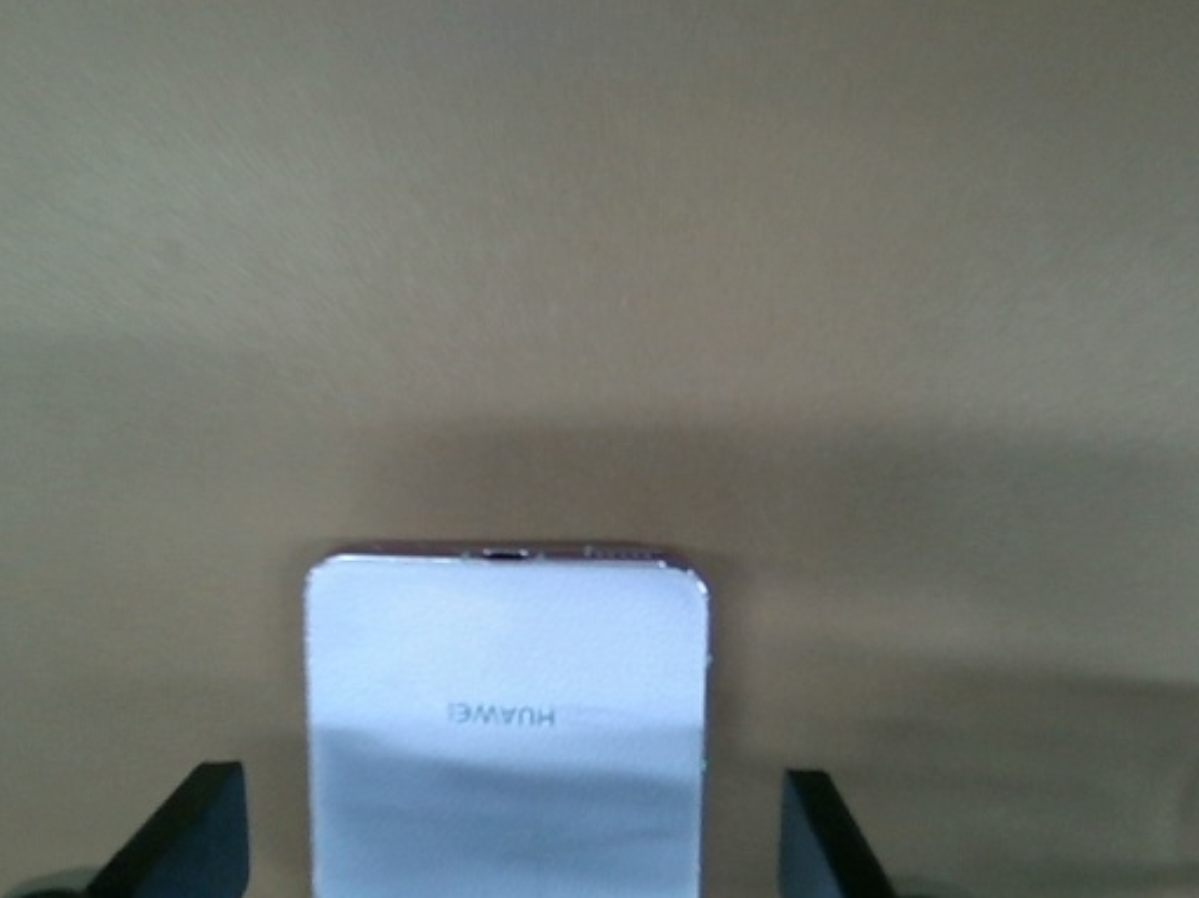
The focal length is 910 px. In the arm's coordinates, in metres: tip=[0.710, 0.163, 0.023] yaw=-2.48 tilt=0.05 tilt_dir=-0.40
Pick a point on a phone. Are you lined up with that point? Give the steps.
Phone: pixel (507, 692)
Going straight down, the gripper lands at: (525, 777)
Error right in the picture ≈ -0.003 m
Error up in the picture ≈ 0.017 m
Picture right, in the arm's axes = (cos(yaw), sin(yaw)) = (cos(-2.48), sin(-2.48)) = (-0.789, -0.614)
Picture up, in the arm's axes = (-sin(yaw), cos(yaw)) = (0.614, -0.789)
Move = error right · picture right + error up · picture up = -0.003 · (-0.789, -0.614) + 0.017 · (0.614, -0.789) = (0.013, -0.012) m
Goal = tip + move = (0.710, 0.163) + (0.013, -0.012) = (0.723, 0.151) m
Distance to move = √(0.013² + (-0.012)²) = 0.018 m
Lined up (within 0.02 m)? 0.018 < 0.02, so yes
